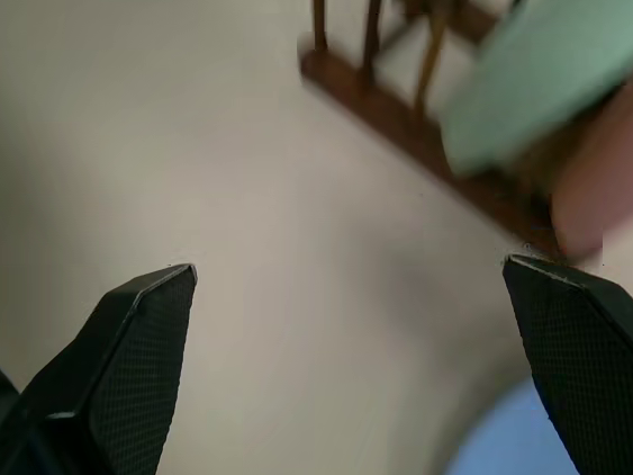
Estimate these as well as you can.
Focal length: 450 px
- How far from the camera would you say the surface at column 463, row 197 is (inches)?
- 10.4 inches
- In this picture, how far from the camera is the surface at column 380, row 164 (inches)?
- 10.9 inches
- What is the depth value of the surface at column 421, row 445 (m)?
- 0.221 meters
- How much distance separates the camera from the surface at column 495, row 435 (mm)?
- 203 millimeters
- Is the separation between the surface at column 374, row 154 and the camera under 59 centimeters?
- yes
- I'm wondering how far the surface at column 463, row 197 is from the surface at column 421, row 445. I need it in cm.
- 13.9 centimeters
